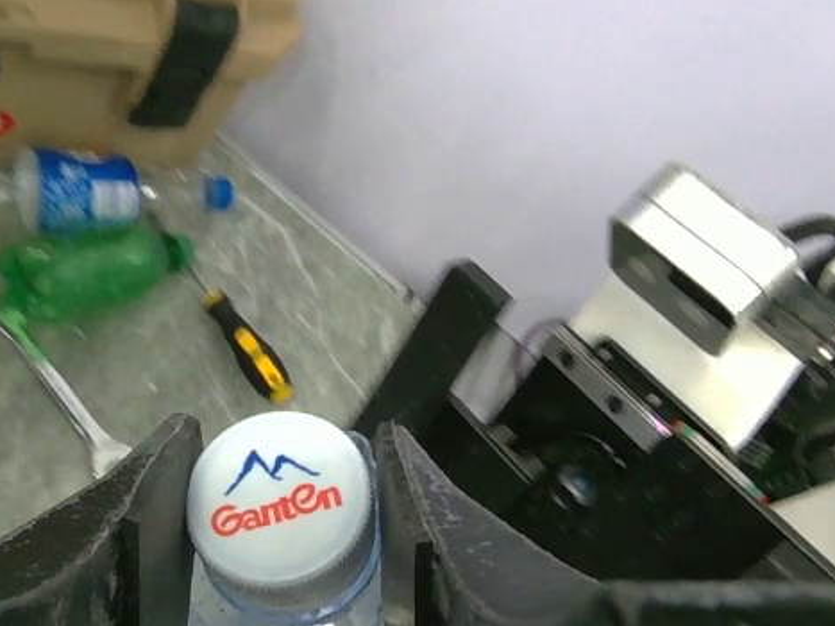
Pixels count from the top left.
If the arm is centered on the wrench at <40, 362> and needs to be centered on the white cap at <281, 487>, does it move left or right in the camera view?
Answer:
right
Does the green bottle at <77, 276> fail to be farther from the lens than the white cap at <281, 487>?
Answer:
no
Suppose the white cap at <281, 487> leans over sideways onto the green bottle at <77, 276>. Which side of the white cap at <281, 487> should be propped, right or left, camera's view?
Answer:
left
To centre the wrench at <40, 362>, which direction would be productive to pan, right or left?
Answer:
left
Which of the green bottle at <77, 276> or the white cap at <281, 487> would a ball rolled straight from the camera at constant speed take longer to hit, if aimed at each in turn?
Answer:
the green bottle
Does the green bottle at <77, 276> come after or before the image centre in a left-to-right scan?
Answer:
before
